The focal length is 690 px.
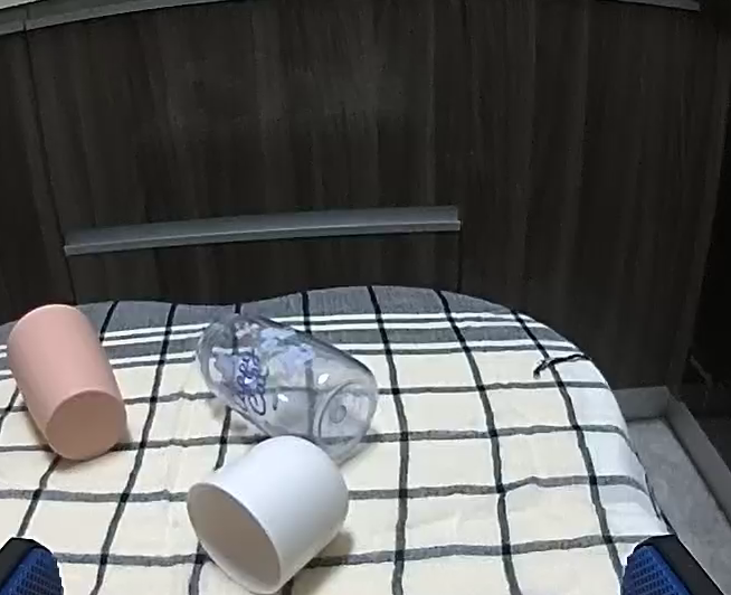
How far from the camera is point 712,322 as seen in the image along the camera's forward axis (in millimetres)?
1026

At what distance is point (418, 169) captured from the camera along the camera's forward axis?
96.8 centimetres

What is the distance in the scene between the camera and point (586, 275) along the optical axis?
3.472 feet

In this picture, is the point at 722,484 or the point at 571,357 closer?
the point at 571,357

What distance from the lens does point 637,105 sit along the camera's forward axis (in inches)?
36.80

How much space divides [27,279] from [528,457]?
0.860 meters

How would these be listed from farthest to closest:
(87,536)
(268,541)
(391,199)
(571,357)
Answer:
(391,199) > (571,357) > (87,536) > (268,541)

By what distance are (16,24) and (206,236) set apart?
42.2cm

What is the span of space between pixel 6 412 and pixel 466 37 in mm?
730

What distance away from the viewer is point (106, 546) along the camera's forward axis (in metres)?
0.363

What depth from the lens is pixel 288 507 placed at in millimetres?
319

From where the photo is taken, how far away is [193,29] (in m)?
0.850

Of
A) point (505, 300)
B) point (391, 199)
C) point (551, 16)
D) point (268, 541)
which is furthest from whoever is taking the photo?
point (505, 300)

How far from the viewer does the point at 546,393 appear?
1.616 ft

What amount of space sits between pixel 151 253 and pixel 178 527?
0.668 m

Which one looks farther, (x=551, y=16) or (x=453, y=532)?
(x=551, y=16)

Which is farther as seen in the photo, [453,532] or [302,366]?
[302,366]

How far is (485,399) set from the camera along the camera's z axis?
48.8cm

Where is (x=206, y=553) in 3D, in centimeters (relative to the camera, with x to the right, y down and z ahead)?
(-8.7, 13.9, 35.0)

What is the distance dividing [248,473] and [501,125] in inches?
29.27

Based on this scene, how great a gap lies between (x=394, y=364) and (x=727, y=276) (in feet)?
2.292

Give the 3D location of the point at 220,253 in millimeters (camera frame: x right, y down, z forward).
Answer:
(-211, -66, 990)

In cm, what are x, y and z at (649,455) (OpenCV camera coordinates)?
(51.3, 27.6, 113.7)
